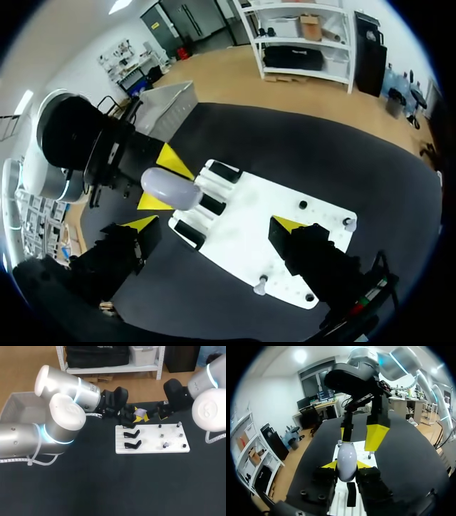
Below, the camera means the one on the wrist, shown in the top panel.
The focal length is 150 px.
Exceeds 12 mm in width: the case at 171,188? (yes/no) yes
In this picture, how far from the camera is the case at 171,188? Somewhere near 11 cm.
